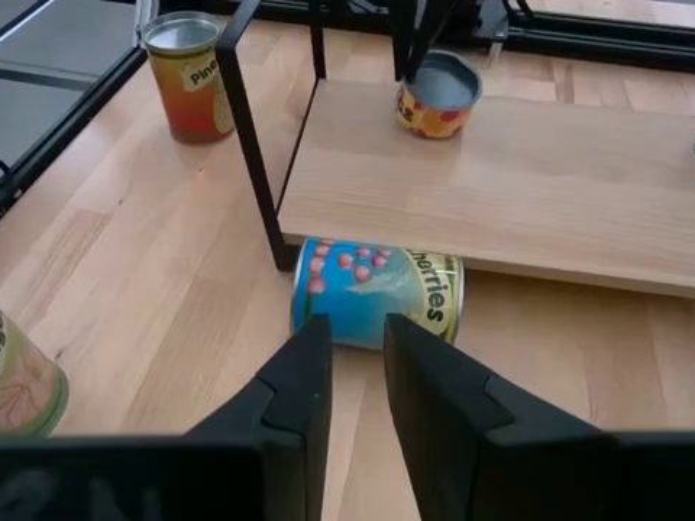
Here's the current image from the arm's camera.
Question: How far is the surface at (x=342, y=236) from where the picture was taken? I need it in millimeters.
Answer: 326

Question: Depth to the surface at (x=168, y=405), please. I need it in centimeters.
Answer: 29.1

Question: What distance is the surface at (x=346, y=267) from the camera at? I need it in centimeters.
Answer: 28.4

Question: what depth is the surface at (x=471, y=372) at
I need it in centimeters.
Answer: 7.6

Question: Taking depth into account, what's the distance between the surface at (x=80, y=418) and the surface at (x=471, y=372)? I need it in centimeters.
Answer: 29.0

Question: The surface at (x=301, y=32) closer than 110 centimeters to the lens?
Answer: Yes.

